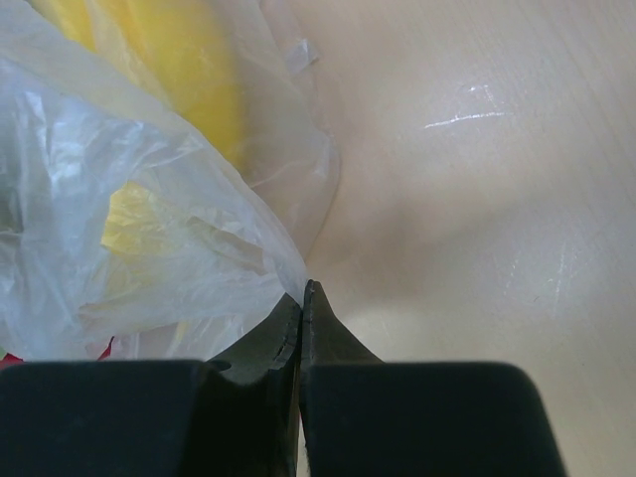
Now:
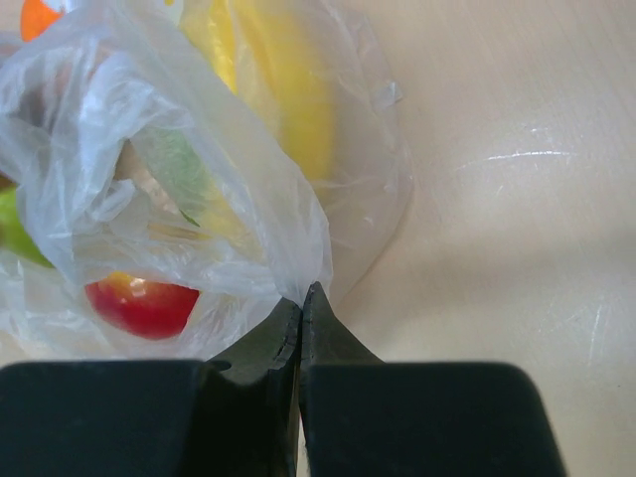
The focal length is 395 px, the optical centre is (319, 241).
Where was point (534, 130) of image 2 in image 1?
[473, 89]
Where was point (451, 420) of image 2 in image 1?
on the gripper
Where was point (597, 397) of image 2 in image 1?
[561, 377]
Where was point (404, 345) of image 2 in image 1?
hidden
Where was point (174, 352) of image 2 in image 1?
hidden
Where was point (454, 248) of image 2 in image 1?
[397, 233]
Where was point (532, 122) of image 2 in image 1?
[470, 80]
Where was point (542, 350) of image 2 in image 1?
[501, 335]
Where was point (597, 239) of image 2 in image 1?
[550, 209]
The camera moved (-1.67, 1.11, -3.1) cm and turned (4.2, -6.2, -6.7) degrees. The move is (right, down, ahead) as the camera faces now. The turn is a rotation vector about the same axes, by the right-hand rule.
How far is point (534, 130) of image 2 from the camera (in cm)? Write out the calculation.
Same point in image 1: (473, 89)
Lens distortion: small
Without the rotation = (473, 89) rotated by (-4.2, 6.2, 6.7) degrees = (536, 136)
Parallax in y = 136 - 130 = 6 px, too small to triangulate
Estimated depth ≈ 19.2 cm
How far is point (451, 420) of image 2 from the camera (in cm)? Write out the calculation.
Same point in image 1: it moves with the camera, so can't triangulate
Estimated depth ≈ 3.1 cm
